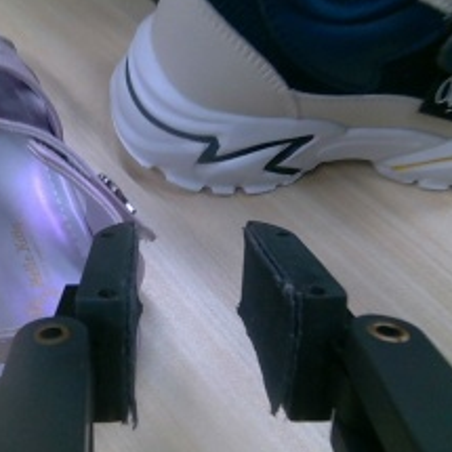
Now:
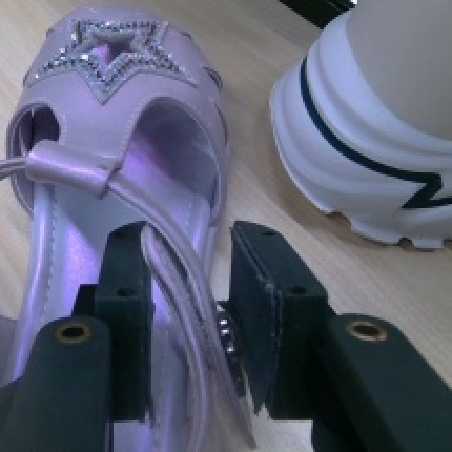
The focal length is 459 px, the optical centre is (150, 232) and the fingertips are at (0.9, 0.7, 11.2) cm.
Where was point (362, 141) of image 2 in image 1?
[162, 114]
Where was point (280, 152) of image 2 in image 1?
[114, 123]
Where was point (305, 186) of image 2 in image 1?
[130, 147]
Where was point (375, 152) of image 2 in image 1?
[171, 121]
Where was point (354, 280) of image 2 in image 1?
[168, 220]
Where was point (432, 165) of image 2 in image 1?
[209, 129]
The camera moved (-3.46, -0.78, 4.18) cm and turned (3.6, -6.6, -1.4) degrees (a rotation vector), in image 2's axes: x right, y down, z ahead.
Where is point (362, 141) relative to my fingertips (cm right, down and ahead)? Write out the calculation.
Same point in image 1: (162, 114)
Lens distortion: small
With the camera's turn undone = (162, 114) rotated by (-3.6, 6.6, 1.4) degrees = (217, 144)
Parallax in x = 217 − 362 = -145 px
Pixels from centre = 217 − 150 = 67 px
Depth = (focal length × move right − pixels from centre × move ahead) / parallax = (459 × (-3.46) − 67 × 4.18) / (-145) = (-1588.14 − 280.06) / (-145) = -1868.2 / (-145) = 12.9 cm
Right of the camera = (x − centre x) × depth / focal length = (362 − 150) × 12.9 / 459 = 6.0 cm
Down from the camera = (y − centre y) × depth / focal length = (141 − 232) × 12.9 / 459 = -2.6 cm
Offset = (right, down, depth) − fingertips = (6.0, -2.6, 12.9) − (0.9, 0.7, 11.2) = (5.1, -3.3, 1.7) cm
Would closing now pinch that exact spot? no
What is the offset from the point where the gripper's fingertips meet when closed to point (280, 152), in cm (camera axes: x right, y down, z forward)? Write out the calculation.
Same point in image 1: (114, 123)
Lens distortion: small
With the camera's turn undone = (114, 123) rotated by (-3.6, 6.6, 1.4) degrees = (169, 153)
Parallax in x = 169 − 280 = -111 px
Pixels from centre = 169 − 150 = 19 px
Depth = (focal length × move right − pixels from centre × move ahead) / parallax = (459 × (-3.46) − 19 × 4.18) / (-111) = (-1588.14 − 79.42) / (-111) = -1667.56 / (-111) = 15.0 cm
Right of the camera = (x − centre x) × depth / focal length = (280 − 150) × 15.0 / 459 = 4.2 cm
Down from the camera = (y − centre y) × depth / focal length = (152 − 232) × 15.0 / 459 = -2.6 cm
Offset = (right, down, depth) − fingertips = (4.2, -2.6, 15.0) − (0.9, 0.7, 11.2) = (3.3, -3.3, 3.8) cm
Would closing now pinch that exact spot? no
